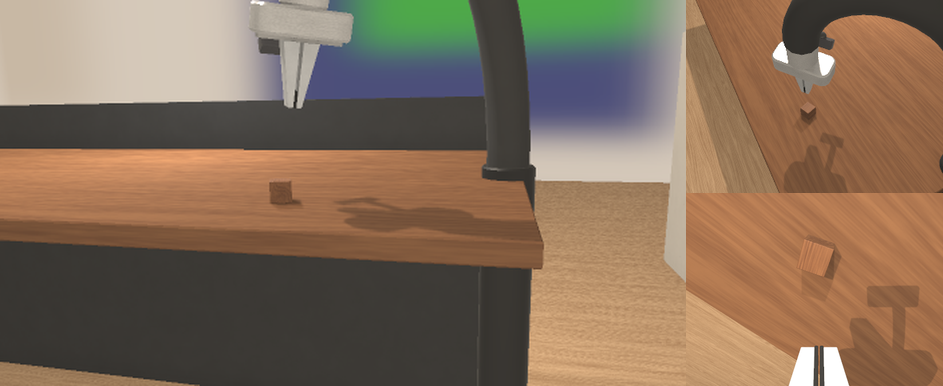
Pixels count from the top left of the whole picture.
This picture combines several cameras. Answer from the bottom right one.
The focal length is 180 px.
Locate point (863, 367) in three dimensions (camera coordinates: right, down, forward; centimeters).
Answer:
(7.9, 12.5, 28.5)

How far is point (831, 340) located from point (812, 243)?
0.152 metres

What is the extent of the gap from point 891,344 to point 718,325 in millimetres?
1233

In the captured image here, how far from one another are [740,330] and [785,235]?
3.801ft

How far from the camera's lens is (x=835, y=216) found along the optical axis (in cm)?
19.7

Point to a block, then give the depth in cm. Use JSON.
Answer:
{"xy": [815, 255], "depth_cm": 18.5}

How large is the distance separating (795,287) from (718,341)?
129.2 centimetres

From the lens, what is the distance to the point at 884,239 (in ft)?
0.656

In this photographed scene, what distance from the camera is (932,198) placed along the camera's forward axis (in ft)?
0.586

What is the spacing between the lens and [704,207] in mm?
209

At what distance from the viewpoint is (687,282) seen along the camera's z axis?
25.5cm

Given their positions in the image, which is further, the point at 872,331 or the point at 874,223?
the point at 872,331

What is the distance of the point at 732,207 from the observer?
0.206 m

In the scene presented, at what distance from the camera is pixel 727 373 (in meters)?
1.433

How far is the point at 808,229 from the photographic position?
0.674ft

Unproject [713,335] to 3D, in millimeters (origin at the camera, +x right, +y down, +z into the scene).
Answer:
(-698, 320, 1273)

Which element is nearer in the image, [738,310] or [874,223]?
[874,223]
